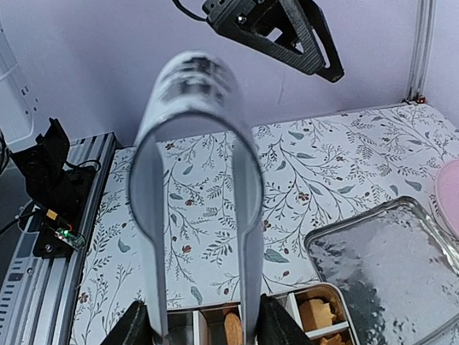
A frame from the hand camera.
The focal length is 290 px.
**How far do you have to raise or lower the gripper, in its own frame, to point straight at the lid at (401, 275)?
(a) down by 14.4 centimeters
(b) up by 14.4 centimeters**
a

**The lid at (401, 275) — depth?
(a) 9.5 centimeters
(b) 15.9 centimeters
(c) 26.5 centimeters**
c

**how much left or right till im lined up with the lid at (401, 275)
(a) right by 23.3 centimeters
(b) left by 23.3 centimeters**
a

